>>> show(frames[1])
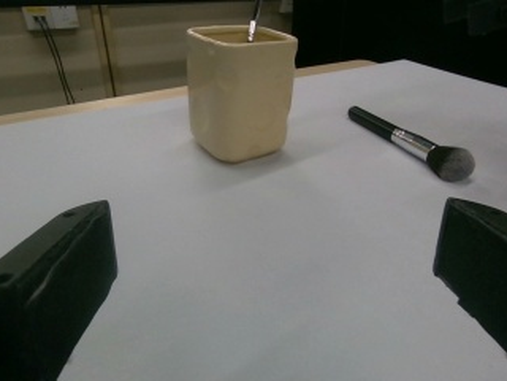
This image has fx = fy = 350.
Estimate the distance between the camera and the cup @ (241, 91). Around 28.4 cm.
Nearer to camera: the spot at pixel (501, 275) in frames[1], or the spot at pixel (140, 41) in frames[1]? Looks like the spot at pixel (501, 275) in frames[1].
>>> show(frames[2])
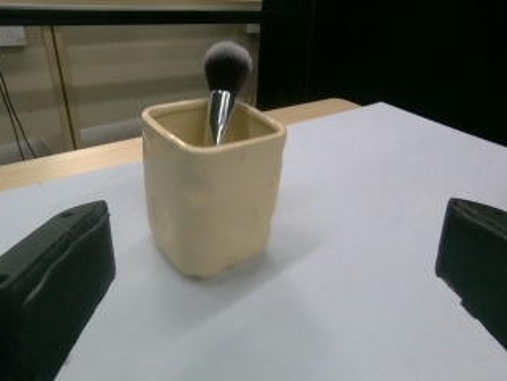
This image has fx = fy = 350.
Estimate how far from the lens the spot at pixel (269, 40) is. Roughly 136.3 cm.
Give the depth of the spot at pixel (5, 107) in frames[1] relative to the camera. Roughly 121.8 cm from the viewpoint.
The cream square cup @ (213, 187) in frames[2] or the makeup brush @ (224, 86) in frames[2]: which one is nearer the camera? The cream square cup is closer to the camera.
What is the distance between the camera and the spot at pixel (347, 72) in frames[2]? The camera is 131.7 cm from the spot at pixel (347, 72) in frames[2].
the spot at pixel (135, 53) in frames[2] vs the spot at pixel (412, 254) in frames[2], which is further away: the spot at pixel (135, 53) in frames[2]
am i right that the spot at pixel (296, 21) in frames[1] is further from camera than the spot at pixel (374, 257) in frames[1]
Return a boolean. true
